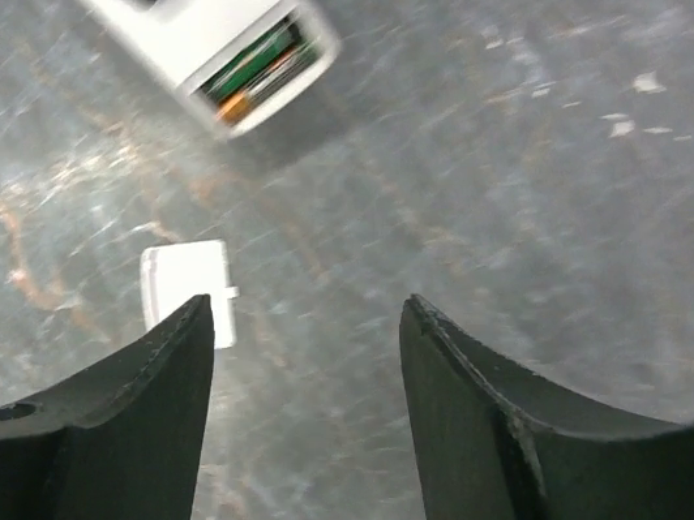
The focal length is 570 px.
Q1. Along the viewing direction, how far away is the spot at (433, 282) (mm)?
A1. 264

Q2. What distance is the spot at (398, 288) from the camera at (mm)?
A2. 263

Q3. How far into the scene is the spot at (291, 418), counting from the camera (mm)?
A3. 260

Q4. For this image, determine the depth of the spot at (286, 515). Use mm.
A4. 260

